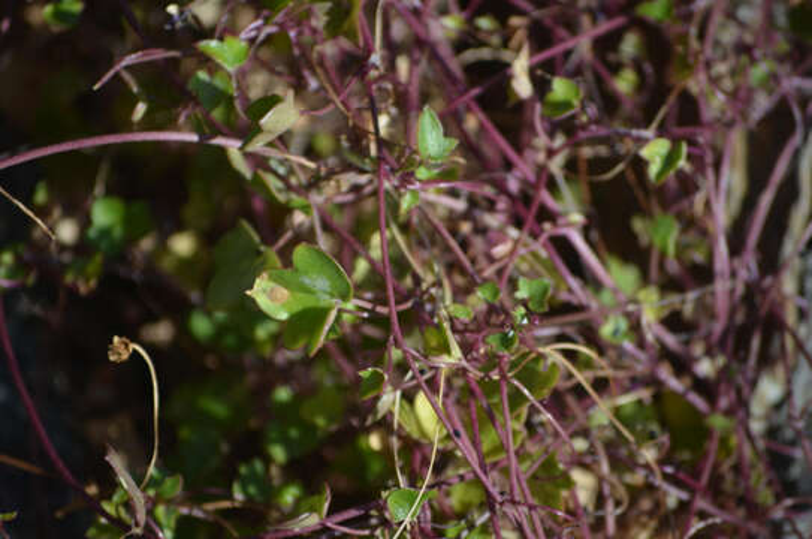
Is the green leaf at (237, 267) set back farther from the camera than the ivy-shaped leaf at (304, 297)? Yes.
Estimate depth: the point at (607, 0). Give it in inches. 7.3 in.
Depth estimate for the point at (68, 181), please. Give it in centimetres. 20.6 cm.
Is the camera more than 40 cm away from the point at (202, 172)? No.
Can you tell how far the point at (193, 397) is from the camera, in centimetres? 19.4 cm.
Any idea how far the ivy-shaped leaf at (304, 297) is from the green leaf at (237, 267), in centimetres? 2.6 cm.
